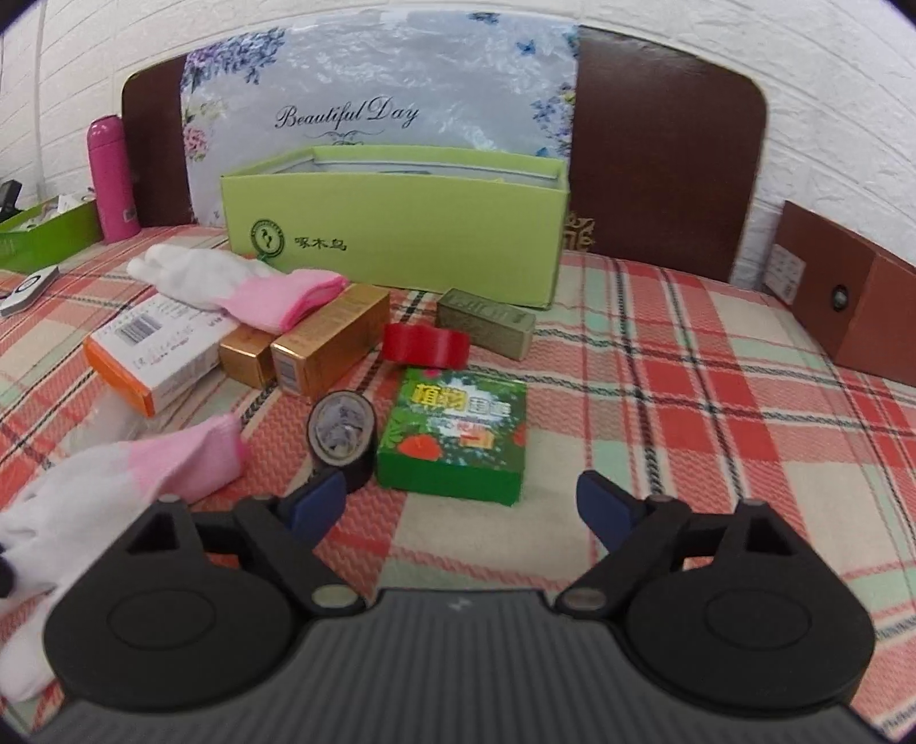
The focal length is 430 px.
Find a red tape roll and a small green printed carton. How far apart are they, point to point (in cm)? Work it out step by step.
Red tape roll: at (405, 344), depth ≈ 21.5 cm
Small green printed carton: at (453, 438), depth ≈ 17.7 cm
Difference across the image ≈ 4.8 cm
Depth difference = 21.5 - 17.7 = 3.8 cm
Distance = √(difference across the image² + depth difference²) = √(4.8² + 3.8²) = 6.1 cm
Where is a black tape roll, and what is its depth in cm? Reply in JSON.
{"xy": [342, 435], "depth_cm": 17.2}
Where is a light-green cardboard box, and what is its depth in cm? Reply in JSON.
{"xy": [393, 215], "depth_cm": 28.3}
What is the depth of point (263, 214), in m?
0.303
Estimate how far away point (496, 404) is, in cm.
19.5
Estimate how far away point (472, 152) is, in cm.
38.6
